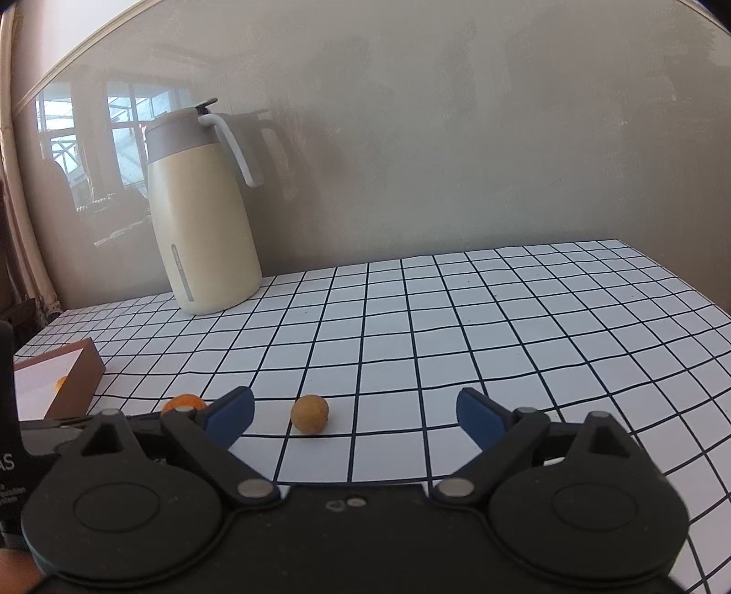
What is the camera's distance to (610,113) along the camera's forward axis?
0.368 metres

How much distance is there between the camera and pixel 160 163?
1.124 feet

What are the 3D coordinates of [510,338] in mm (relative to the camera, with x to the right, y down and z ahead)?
(134, 24, 282)

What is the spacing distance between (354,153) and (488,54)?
257 mm

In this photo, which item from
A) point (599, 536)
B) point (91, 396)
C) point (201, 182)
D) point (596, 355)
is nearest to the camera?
point (599, 536)

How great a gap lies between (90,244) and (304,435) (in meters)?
0.656

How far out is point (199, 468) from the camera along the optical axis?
61 millimetres

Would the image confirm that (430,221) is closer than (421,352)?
No

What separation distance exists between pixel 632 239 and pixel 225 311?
2.218 ft

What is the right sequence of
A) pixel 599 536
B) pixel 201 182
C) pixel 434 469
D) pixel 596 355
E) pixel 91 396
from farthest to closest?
pixel 201 182
pixel 91 396
pixel 596 355
pixel 434 469
pixel 599 536

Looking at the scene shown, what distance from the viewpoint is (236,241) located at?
1.366 feet

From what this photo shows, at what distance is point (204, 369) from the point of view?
31.3cm

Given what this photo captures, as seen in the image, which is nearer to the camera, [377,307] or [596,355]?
[596,355]

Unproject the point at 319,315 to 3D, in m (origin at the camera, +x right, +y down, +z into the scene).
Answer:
(-0.044, 0.004, 0.379)

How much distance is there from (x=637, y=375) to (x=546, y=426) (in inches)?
8.29

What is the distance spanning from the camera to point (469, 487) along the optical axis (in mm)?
57

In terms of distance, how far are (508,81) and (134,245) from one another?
0.695m

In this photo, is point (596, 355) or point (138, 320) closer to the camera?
point (596, 355)

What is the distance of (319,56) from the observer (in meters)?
0.387

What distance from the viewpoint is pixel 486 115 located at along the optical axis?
407mm

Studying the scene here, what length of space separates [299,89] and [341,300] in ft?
1.027

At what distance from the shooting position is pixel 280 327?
366mm

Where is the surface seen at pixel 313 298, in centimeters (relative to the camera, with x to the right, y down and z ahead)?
(-5.6, -1.6, 42.2)
